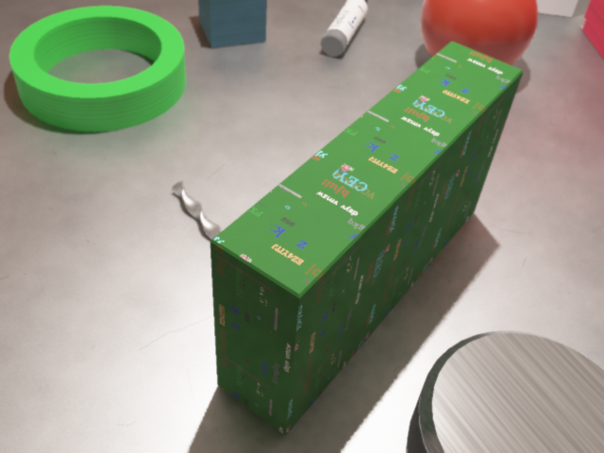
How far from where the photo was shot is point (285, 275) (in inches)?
8.39

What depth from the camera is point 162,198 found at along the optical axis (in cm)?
36.2

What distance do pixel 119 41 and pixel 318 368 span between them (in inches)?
11.45

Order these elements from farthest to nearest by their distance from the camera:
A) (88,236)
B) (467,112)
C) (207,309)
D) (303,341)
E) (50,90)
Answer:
(50,90)
(88,236)
(207,309)
(467,112)
(303,341)

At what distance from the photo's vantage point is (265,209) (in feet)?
0.763

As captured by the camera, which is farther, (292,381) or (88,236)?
(88,236)

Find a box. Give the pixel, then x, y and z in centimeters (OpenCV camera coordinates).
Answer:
(353, 232), at (1.7, 0.2, 22.8)

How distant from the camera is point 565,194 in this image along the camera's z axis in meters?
0.385

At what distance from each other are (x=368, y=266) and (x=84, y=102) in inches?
8.38

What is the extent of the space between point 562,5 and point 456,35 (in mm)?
155

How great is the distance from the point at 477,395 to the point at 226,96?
255mm

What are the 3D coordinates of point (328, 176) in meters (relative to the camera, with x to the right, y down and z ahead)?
(0.010, -0.018, 0.246)

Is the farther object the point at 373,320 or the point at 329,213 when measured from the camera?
the point at 373,320

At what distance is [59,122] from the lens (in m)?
0.394

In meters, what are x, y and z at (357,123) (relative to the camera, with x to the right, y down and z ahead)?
(0.022, -0.041, 0.270)

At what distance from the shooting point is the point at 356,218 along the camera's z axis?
9.15 inches

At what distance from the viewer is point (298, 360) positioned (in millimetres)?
238

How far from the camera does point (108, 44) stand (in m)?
0.455
